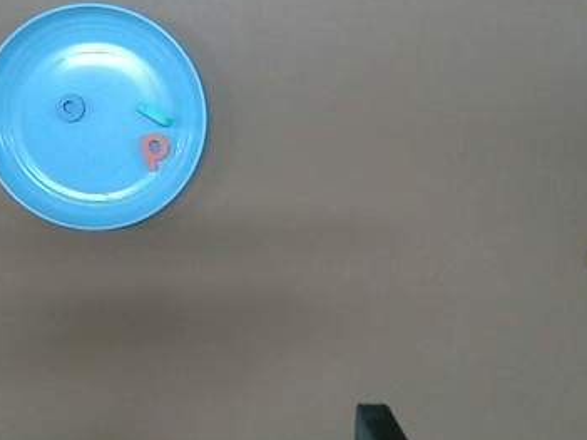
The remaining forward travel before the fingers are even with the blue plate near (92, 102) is 43 centimeters.
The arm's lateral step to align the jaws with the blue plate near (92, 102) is 9 centimeters left.
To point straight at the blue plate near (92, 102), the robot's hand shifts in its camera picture up.
